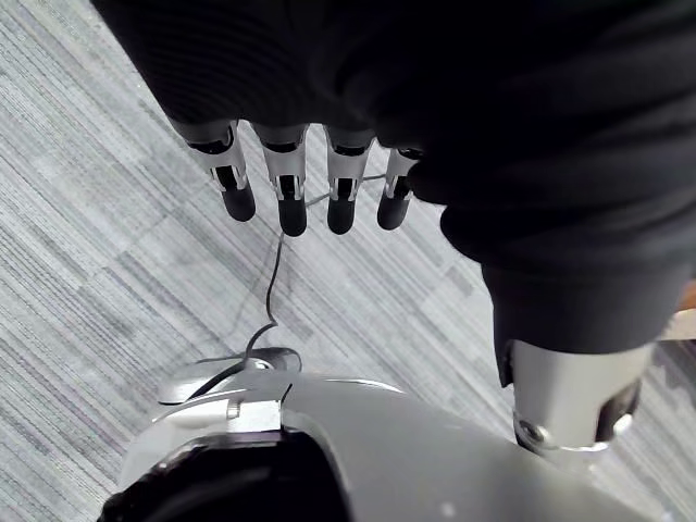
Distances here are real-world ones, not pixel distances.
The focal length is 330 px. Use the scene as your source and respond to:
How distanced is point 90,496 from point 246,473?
2.009 ft

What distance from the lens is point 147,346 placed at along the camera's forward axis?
554 mm

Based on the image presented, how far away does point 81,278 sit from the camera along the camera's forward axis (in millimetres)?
542

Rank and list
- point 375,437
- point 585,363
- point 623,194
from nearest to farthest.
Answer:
point 623,194 → point 585,363 → point 375,437

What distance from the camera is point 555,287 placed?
6.3cm

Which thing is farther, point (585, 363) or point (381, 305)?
point (381, 305)

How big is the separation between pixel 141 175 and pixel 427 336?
62.8cm

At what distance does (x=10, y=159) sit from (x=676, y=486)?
1.646m

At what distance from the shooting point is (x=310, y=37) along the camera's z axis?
0.199ft

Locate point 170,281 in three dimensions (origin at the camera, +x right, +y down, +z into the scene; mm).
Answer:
(-327, 17, 576)

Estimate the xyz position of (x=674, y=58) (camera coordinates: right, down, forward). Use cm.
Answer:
(4.1, -2.8, 4.2)

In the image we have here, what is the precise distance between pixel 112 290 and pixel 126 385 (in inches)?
6.22

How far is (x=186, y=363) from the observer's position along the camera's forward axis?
22.26 inches

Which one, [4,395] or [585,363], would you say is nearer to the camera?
[585,363]

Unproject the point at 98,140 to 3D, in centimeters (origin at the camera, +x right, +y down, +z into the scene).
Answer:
(-44.8, -22.6, 56.9)

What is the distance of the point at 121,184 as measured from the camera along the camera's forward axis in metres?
0.572

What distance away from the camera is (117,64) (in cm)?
58.8

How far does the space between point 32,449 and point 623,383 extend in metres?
0.745

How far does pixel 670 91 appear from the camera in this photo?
4.3 cm

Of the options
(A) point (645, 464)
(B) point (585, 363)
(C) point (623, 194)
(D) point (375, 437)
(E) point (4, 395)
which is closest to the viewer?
(C) point (623, 194)

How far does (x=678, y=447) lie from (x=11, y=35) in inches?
68.46

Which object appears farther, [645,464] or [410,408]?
[645,464]

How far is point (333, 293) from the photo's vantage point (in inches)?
25.87
